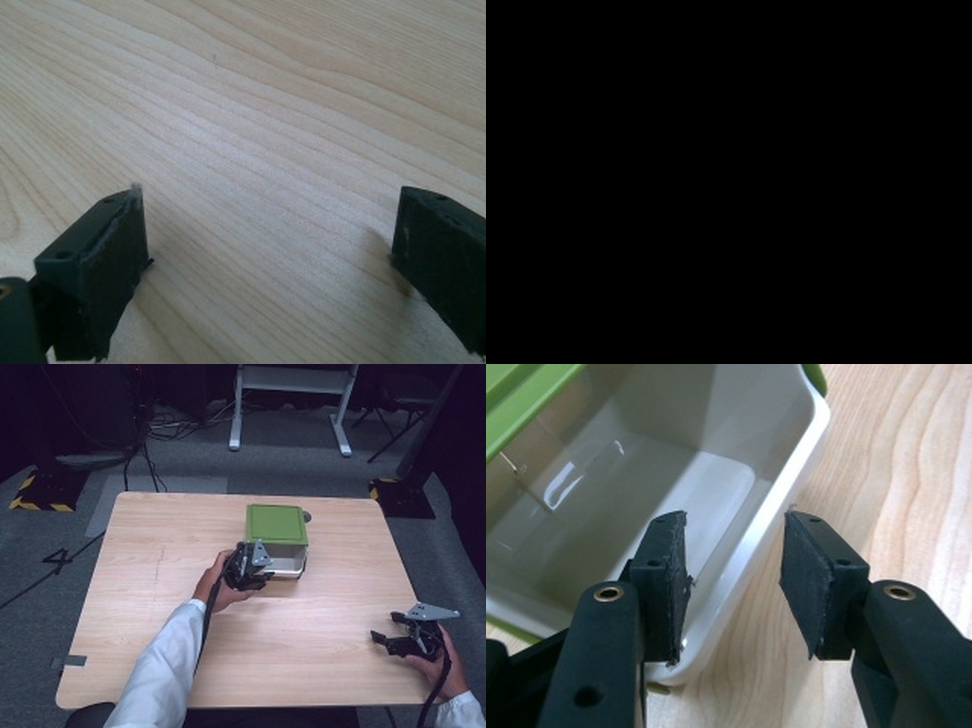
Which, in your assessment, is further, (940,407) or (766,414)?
(940,407)

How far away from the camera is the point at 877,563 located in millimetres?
176

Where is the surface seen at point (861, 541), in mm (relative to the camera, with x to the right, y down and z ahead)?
(70, -2, 183)

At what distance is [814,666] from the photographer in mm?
157

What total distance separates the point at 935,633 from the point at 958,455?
0.582 ft

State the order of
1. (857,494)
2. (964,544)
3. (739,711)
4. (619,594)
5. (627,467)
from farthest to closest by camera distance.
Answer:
(627,467) → (857,494) → (964,544) → (739,711) → (619,594)

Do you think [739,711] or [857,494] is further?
[857,494]

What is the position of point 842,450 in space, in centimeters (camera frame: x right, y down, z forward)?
(7.1, -5.9, 21.4)

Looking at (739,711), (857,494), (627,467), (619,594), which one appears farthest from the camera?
(627,467)

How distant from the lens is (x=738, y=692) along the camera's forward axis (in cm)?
15.6

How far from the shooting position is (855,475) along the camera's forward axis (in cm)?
20.4

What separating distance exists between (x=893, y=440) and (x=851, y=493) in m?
0.05

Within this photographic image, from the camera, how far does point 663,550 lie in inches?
3.39

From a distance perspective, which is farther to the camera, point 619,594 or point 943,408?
point 943,408

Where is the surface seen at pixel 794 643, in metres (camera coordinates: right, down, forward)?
(0.031, 0.046, 0.163)

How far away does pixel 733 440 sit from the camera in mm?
209

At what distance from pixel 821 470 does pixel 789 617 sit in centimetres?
9.4

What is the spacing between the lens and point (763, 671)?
15.9 centimetres

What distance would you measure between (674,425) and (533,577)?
12.9 centimetres

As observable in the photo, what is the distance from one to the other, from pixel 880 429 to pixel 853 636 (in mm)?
180

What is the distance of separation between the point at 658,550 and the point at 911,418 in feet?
0.67

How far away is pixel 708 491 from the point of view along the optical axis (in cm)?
21.2

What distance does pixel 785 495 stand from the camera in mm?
113
